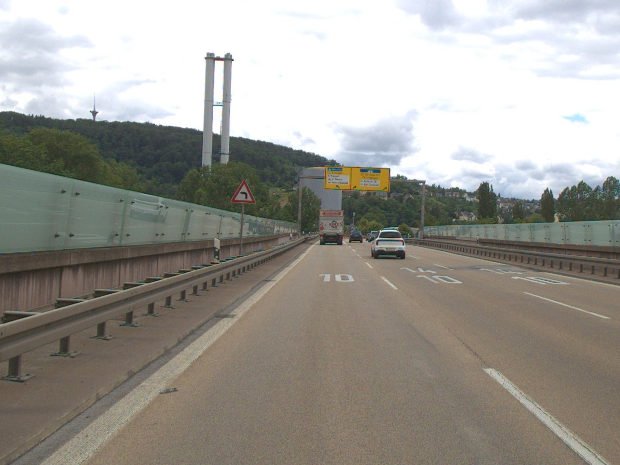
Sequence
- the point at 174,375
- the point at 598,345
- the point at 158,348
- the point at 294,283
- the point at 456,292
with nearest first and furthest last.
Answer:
the point at 174,375 → the point at 158,348 → the point at 598,345 → the point at 456,292 → the point at 294,283

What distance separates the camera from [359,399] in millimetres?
6879

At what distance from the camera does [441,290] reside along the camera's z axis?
20160 mm

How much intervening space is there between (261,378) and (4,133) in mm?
74877

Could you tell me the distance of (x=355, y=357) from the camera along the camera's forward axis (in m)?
9.15

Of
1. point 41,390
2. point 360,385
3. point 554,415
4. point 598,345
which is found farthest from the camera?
point 598,345

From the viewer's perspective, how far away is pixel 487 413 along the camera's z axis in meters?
6.32

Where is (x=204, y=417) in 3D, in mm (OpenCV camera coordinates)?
(-889, 1489, 6241)

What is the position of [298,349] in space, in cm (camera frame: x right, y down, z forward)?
(-15, 148, 976)

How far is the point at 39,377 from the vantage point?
7.23m

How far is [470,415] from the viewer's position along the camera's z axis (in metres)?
6.18

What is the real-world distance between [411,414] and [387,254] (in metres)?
36.4

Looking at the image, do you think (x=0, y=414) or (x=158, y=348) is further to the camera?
(x=158, y=348)

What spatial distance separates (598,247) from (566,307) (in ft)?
51.7

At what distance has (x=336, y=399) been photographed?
6810mm

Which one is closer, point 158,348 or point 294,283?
point 158,348

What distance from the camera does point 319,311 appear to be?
14.5 metres

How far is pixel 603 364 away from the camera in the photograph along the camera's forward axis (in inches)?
346

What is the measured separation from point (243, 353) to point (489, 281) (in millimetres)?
15960

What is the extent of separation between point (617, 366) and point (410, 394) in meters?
3.10

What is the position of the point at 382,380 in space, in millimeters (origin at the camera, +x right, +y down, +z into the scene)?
(777, 1504, 7780)

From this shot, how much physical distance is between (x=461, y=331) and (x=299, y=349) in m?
3.17
